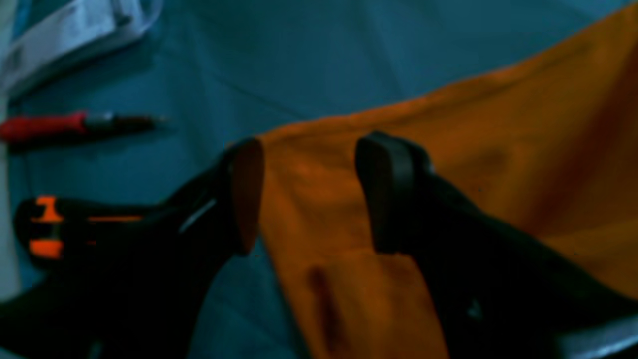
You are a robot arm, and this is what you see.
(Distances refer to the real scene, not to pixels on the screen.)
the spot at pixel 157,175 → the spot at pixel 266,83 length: 4.1 inches
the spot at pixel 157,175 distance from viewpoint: 7.7 inches
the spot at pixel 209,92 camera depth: 8.1 inches
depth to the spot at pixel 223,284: 7.2 inches
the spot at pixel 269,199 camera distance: 7.4 inches
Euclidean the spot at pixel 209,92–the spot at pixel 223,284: 5.5 inches
